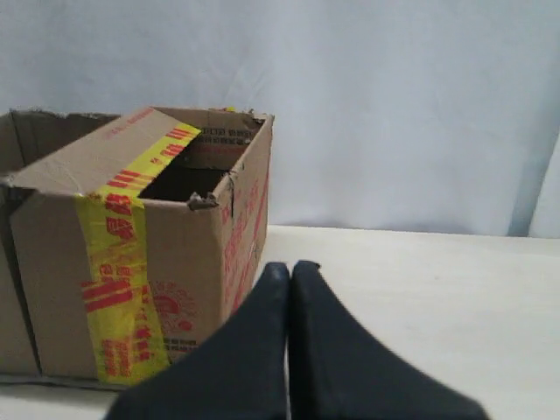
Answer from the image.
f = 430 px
**Question:** Checking: how far is the spot at [123, 172] from the cardboard box at [174, 254]?
A) 5 centimeters B) 13 centimeters C) 8 centimeters
**Answer:** B

**Question:** Along the viewing direction, how far away is the spot at [438, 101]?
A) 129 centimeters B) 64 centimeters
**Answer:** B

**Question:** What is the depth value of the spot at [476, 283]?
A) 20 centimeters B) 11 centimeters C) 58 centimeters D) 34 centimeters
**Answer:** C

**Question:** How far is the cardboard box at [174, 254] from me, looking through this camera?
A) 122 centimeters B) 65 centimeters C) 228 centimeters D) 35 centimeters
**Answer:** D

**Question:** Estimate the distance from the camera to the spot at [123, 172].
A) 43 centimeters B) 30 centimeters
**Answer:** A

